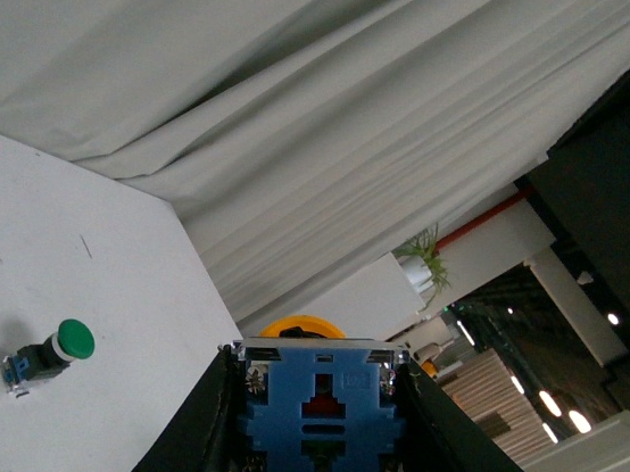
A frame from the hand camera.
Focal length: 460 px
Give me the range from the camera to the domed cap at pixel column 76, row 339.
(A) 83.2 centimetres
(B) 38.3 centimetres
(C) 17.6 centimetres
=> B
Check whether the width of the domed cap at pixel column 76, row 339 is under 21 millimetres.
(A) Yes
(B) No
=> B
